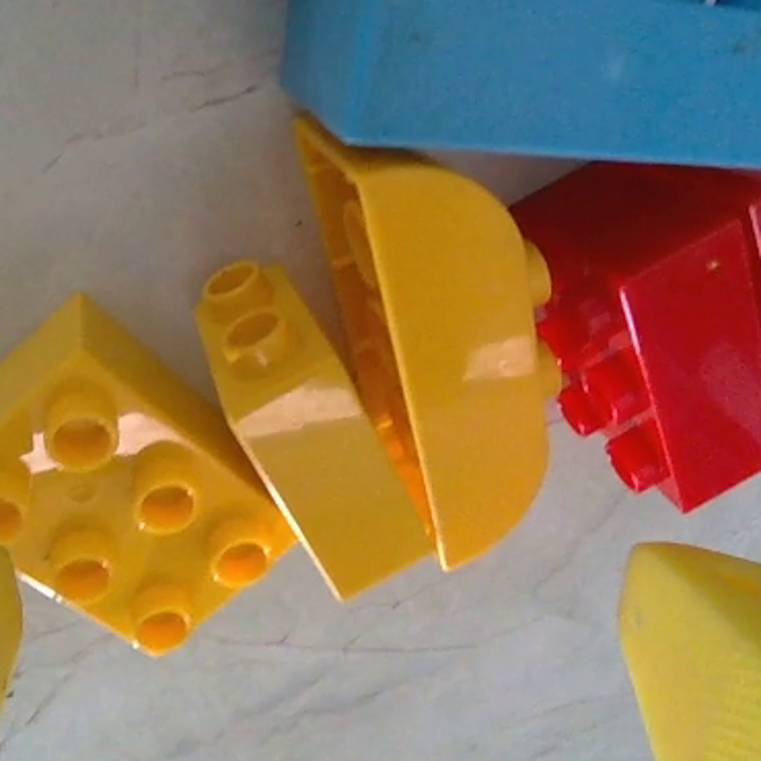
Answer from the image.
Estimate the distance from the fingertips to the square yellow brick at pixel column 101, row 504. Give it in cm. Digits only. 3.7
